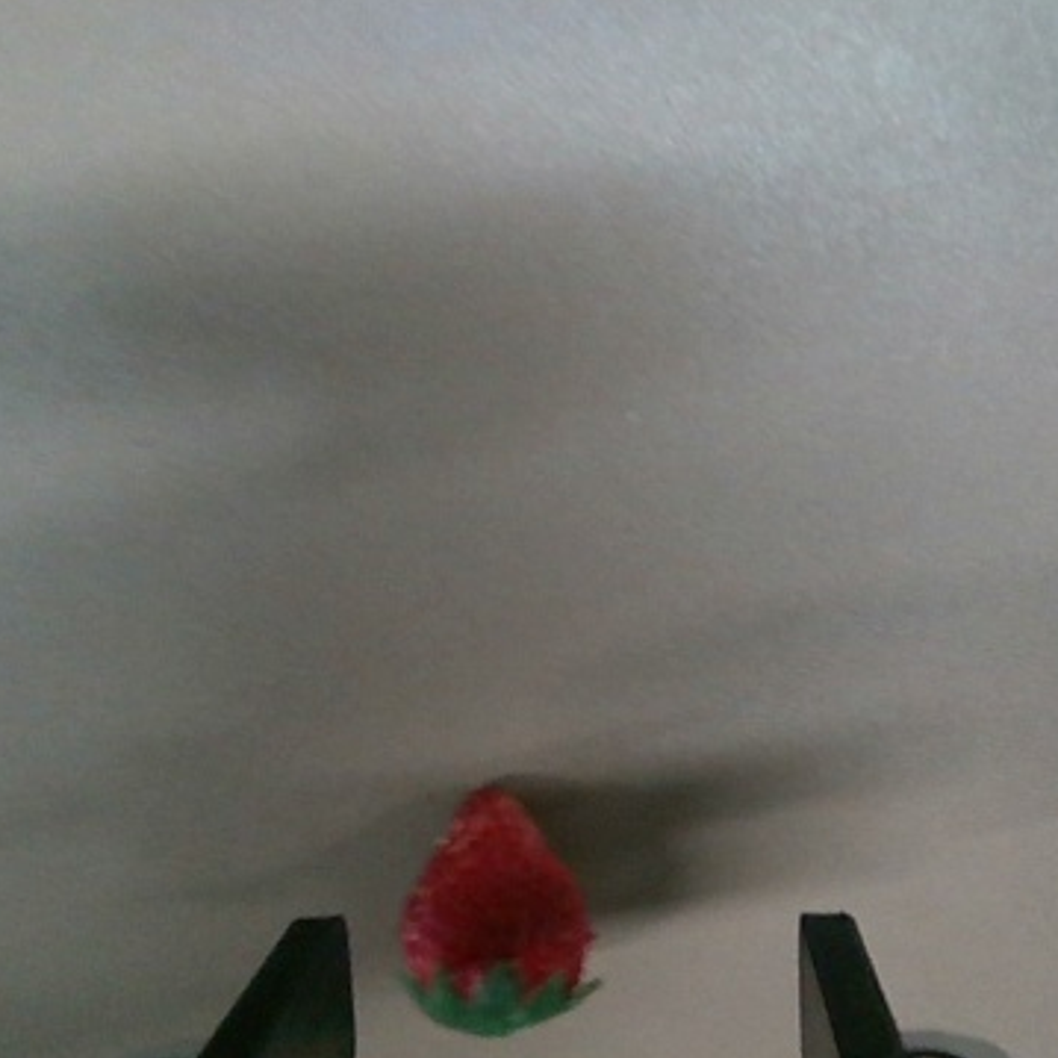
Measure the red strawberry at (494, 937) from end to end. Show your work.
True size ~ 3.2 cm
Edge pixels: (433, 853), (551, 1015)
Apparent size = sqrt((551 - 433)**2 + (1015 - 853)**2) = 200 px
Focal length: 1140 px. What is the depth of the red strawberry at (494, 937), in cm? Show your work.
Depth = focal length * true size / apparent size = 1140 * 3.2 / 200 = 18.2 cm
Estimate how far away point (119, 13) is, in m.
0.156
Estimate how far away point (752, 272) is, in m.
0.173
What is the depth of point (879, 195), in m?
0.171
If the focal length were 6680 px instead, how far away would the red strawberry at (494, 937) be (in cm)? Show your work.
Depth = focal length * true size / apparent size = 6680 * 3.2 / 200 = 106.9 cm
